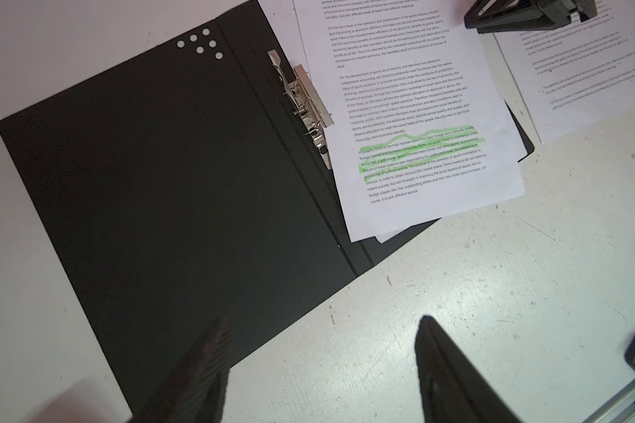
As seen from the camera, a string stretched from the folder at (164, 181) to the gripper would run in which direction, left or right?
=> right
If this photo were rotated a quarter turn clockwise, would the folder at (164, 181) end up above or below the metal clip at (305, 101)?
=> above
